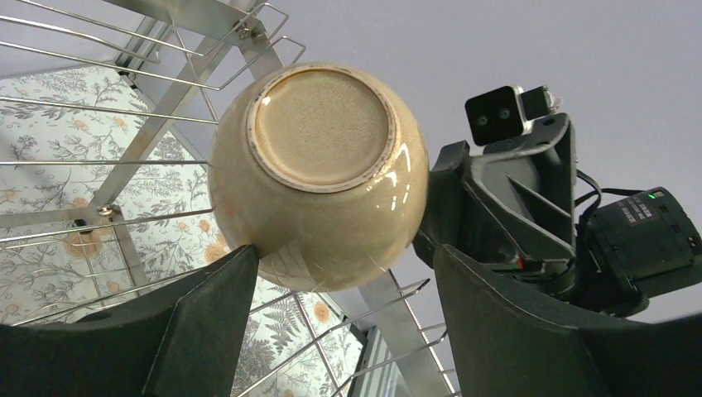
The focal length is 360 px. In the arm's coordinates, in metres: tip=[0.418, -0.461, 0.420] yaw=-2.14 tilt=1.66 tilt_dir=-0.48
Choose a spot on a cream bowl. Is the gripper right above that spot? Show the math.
Cream bowl: at (318, 175)
Spot straight below the gripper: (347, 247)
Error right in the picture ≈ -0.029 m
Error up in the picture ≈ 0.012 m
Picture right, in the arm's axes = (cos(yaw), sin(yaw)) = (cos(-2.14), sin(-2.14)) = (-0.539, -0.842)
Picture up, in the arm's axes = (-sin(yaw), cos(yaw)) = (0.842, -0.539)
Move = error right × picture right + error up × picture up = -0.029 × (-0.539, -0.842) + 0.012 × (0.842, -0.539) = (0.026, 0.018) m
New position = tip + move = (0.418, -0.461) + (0.026, 0.018) = (0.444, -0.443) m
Distance to move = √(0.026² + 0.018²) = 0.032 m
Lined up (within 0.02 m)? 0.032 ≥ 0.02, so no
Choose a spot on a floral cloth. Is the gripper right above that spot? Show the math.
Floral cloth: at (62, 270)
Spot straight below the gripper: (347, 247)
Error right in the picture ≈ -0.065 m
Error up in the picture ≈ 0.150 m (measured in the arm's xy plane; from this camera angle, the point appears below the landing spot)
Picture right, in the arm's axes = (cos(yaw), sin(yaw)) = (cos(-2.14), sin(-2.14)) = (-0.539, -0.842)
Picture up, in the arm's axes = (-sin(yaw), cos(yaw)) = (0.842, -0.539)
Move = error right × picture right + error up × picture up = -0.065 × (-0.539, -0.842) + 0.150 × (0.842, -0.539) = (0.161, -0.026) m
New position = tip + move = (0.418, -0.461) + (0.161, -0.026) = (0.579, -0.487) m
Distance to move = √(0.161² + (-0.026)²) = 0.163 m
Lined up (within 0.02 m)? 0.163 ≥ 0.02, so no
